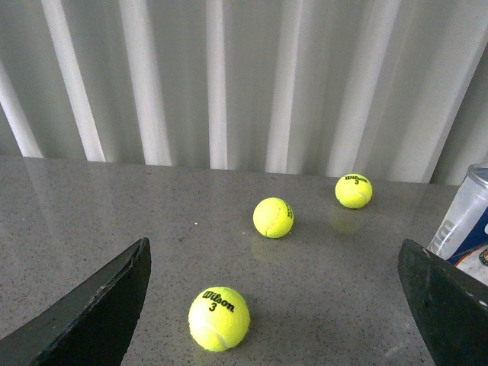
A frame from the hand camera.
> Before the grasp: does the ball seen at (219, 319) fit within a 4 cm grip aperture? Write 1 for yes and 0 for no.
0
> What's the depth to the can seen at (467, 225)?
around 32.0 cm
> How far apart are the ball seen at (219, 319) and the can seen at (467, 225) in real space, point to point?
around 28.0 cm
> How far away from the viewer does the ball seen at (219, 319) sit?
around 31.4 cm
